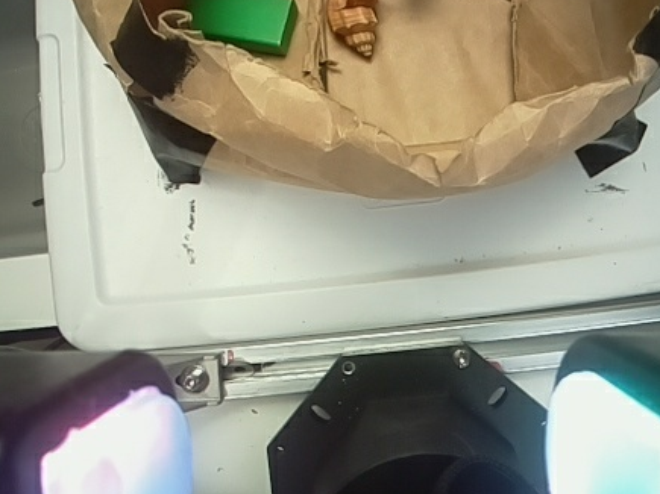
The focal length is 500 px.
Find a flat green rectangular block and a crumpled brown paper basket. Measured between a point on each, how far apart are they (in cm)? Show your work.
Flat green rectangular block: at (242, 17), depth ≈ 27.1 cm
Crumpled brown paper basket: at (345, 146), depth ≈ 15.7 cm
Difference across the image ≈ 10.2 cm
Depth difference = 27.1 − 15.7 = 11.4 cm
Total distance = √(difference across the image² + depth difference²) = √(10.2² + 11.4²) = 15.3 cm
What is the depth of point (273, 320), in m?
0.278
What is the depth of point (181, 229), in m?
0.284
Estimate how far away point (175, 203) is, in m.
0.285
